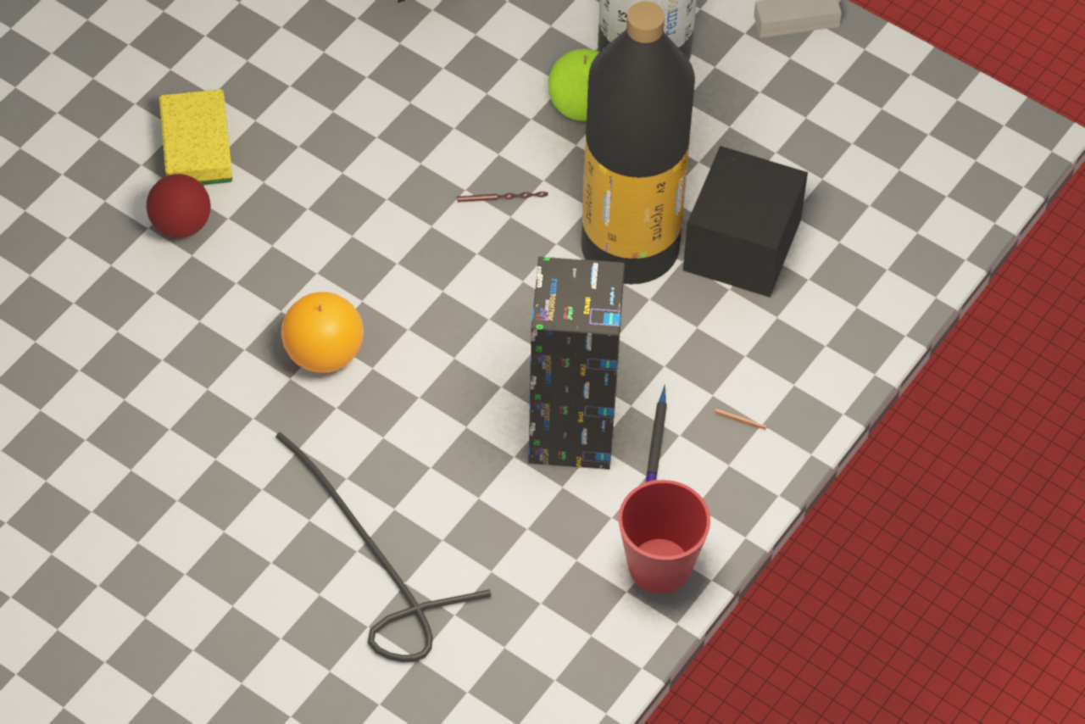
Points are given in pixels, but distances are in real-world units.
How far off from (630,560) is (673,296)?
29.5 cm

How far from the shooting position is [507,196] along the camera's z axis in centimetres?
259.1

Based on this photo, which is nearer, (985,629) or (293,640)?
(293,640)

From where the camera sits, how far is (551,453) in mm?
2424

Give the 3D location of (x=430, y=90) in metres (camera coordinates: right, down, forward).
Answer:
(-0.103, -0.250, 2.662)

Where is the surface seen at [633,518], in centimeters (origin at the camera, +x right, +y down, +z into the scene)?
(7.4, 12.8, 235.9)

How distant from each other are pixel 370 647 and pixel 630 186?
0.442 m

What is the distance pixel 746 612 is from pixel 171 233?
39.49 inches

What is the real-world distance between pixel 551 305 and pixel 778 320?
0.314 meters

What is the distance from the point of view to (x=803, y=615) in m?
3.270

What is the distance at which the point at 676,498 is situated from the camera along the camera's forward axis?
2356 millimetres

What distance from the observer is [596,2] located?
2724 mm

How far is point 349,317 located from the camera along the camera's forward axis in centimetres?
245.3

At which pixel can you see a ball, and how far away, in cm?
[178, 206], 252.1 cm

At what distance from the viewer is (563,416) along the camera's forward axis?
7.790 feet

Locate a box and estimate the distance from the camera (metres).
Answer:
(575,361), 2.305 metres

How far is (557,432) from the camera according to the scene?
2.396m

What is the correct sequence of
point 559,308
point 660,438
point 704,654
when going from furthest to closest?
point 704,654 > point 660,438 > point 559,308

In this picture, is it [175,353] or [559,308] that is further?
[175,353]
